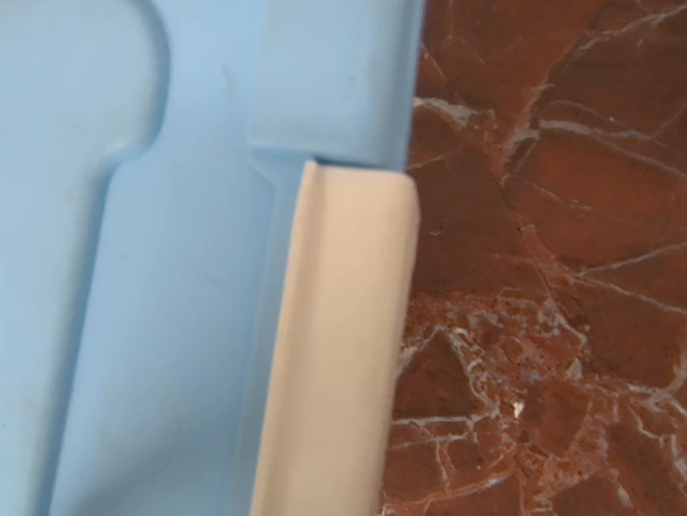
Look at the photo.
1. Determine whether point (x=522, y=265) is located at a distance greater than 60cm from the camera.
No
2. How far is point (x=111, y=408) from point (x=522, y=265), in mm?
Around 214mm.
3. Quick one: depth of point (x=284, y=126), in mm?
Close to 90mm.
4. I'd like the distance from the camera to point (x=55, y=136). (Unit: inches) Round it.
The depth is 4in.
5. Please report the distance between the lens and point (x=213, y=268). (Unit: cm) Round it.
Somewhere near 10cm.
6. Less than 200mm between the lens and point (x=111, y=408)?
Yes
